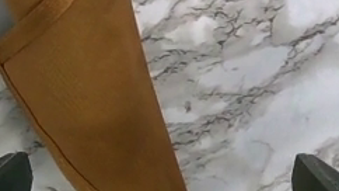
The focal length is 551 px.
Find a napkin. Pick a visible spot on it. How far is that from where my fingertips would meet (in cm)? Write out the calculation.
Where the fingertips would meet: pixel (159, 166), depth ≈ 14.9 cm
Napkin: pixel (82, 62), depth ≈ 23.2 cm
Forward = object depth − fingertip depth = 23.2 − 14.9 = 8.3 cm
Right of the fingertips ≈ -3.6 cm
Down from the fingertips ≈ -3.3 cm
Distance = √(forward² + right² + down²) = √(8.3² + (-3.6)² + (-3.3)²) = 9.6 cm
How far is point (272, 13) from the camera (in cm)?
34.8
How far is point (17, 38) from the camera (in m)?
0.220
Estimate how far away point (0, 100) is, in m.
0.260
